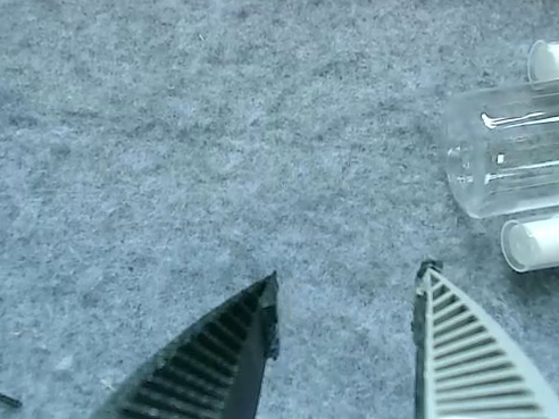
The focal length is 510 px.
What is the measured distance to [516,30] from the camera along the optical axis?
203 mm

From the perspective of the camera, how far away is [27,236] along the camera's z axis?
0.624 ft

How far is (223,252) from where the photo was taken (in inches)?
7.23

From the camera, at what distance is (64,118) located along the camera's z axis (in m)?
0.202

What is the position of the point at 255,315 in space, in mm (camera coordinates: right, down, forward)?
(-6, 25, 120)

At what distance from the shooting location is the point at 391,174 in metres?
0.189

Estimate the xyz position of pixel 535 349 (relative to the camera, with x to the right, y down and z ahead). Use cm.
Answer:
(8.6, 4.7, 16.8)

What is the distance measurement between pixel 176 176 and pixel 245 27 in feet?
0.223

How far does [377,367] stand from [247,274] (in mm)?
55

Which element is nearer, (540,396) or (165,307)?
(540,396)

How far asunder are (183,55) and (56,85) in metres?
0.051

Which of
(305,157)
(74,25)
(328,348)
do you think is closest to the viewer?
(328,348)

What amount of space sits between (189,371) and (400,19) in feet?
0.545

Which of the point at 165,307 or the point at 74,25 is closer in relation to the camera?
the point at 165,307

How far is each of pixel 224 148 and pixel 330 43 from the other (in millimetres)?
60

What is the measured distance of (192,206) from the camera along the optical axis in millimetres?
189

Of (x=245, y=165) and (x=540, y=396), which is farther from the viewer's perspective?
(x=245, y=165)

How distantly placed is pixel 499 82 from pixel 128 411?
0.578 ft

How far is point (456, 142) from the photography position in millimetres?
191

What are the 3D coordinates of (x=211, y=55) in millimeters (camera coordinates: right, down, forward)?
(-27, -61, 207)

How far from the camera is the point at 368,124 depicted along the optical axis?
7.67 inches

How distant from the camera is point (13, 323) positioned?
182 millimetres

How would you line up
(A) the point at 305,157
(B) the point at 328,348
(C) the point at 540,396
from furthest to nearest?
(A) the point at 305,157, (B) the point at 328,348, (C) the point at 540,396
